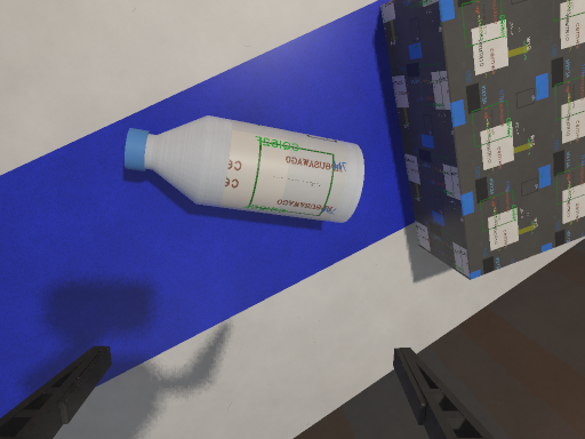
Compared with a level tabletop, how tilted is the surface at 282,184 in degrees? 6
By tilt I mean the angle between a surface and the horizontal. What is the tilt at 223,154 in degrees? 19
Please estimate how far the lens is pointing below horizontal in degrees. 68
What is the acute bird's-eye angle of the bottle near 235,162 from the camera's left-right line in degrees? 11
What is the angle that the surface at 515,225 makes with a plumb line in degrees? 90
